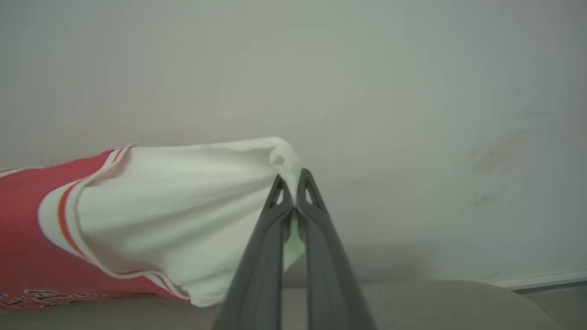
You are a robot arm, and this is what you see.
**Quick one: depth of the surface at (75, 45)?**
roughly 19.7 centimeters

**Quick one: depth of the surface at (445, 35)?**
roughly 21.1 centimeters

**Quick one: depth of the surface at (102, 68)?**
roughly 20.8 centimeters

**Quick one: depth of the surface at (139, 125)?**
roughly 24.1 centimeters

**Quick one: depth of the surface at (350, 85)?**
roughly 23.3 centimeters

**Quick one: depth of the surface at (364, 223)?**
roughly 34.4 centimeters

